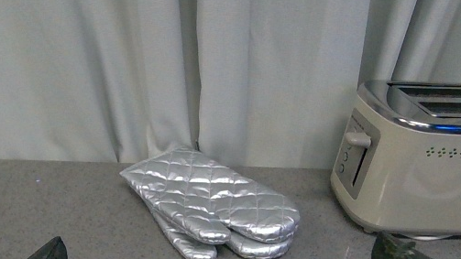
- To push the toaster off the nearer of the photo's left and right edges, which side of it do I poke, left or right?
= left
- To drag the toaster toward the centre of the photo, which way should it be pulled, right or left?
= left
